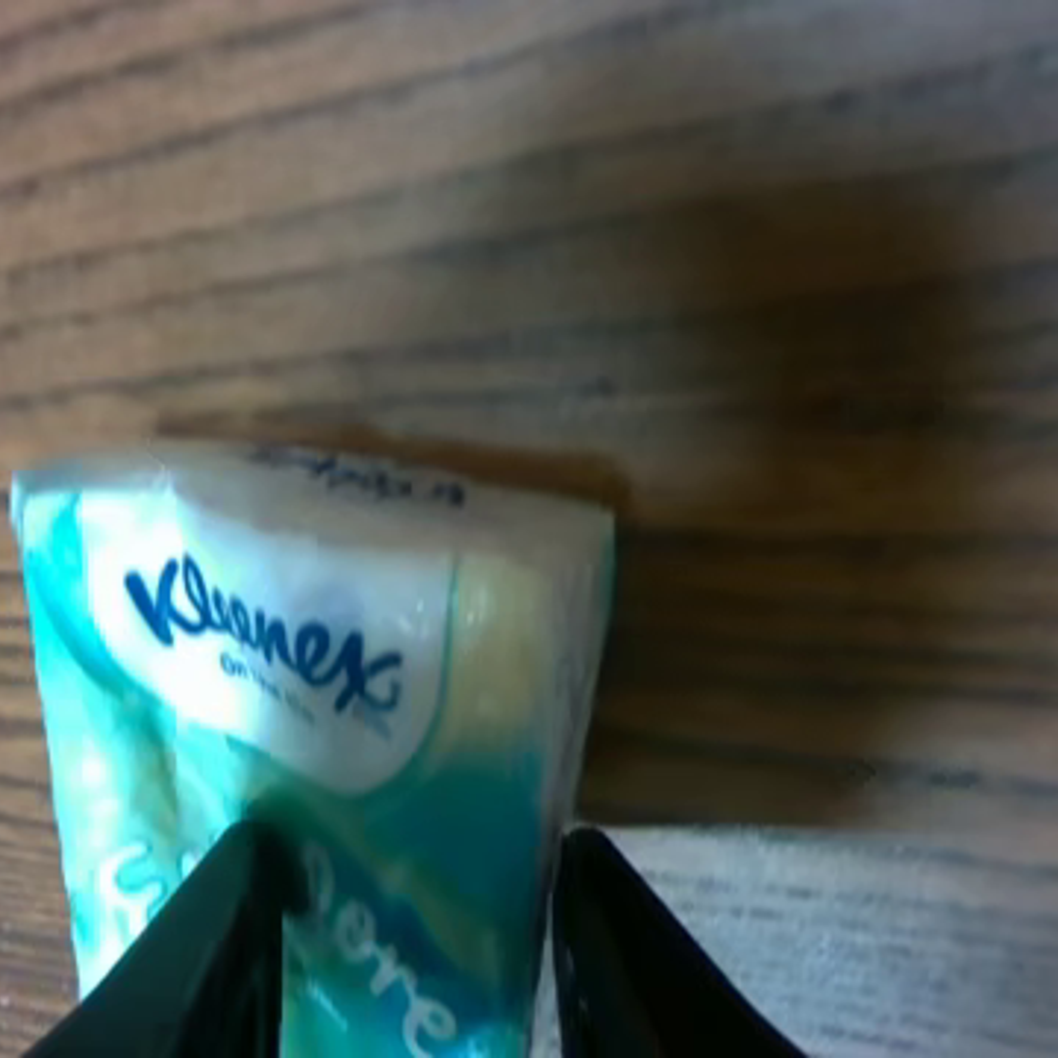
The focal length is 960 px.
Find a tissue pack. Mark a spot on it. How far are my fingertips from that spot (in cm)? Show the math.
Where the fingertips would meet: at (447, 874), depth: about 9.5 cm
Tissue pack: at (318, 612), depth: about 7.6 cm
Forward = object depth - fingertip depth = 7.6 - 9.5 = -1.9 cm
Right of the fingertips: about -1.0 cm
Down from the fingertips: about -2.8 cm
Total distance = sqrt(forward^2 + right^2 + down^2) = sqrt((-1.9)^2 + (-1.0)^2 + (-2.8)^2) = 3.5 cm
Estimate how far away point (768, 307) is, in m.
0.085
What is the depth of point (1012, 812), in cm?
9.1
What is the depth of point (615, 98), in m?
0.083
